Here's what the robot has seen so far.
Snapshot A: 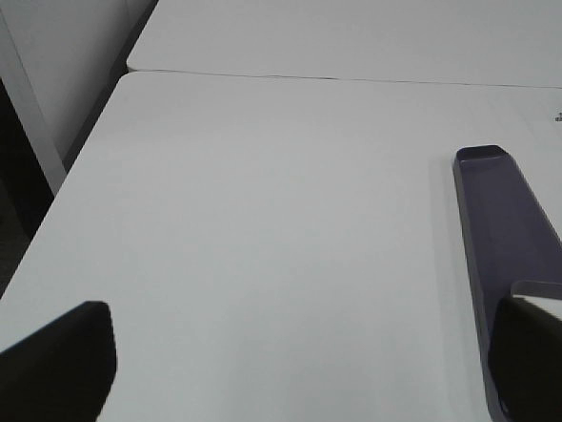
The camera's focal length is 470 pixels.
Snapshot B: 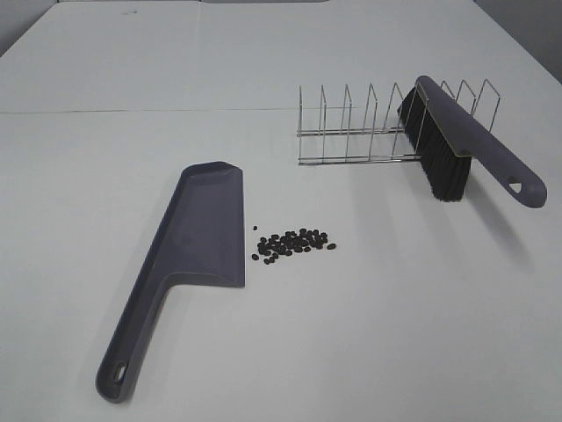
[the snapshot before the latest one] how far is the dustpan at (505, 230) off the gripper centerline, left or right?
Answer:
Right 20.7 centimeters.
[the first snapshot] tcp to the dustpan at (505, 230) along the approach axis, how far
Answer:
32.9 centimeters.
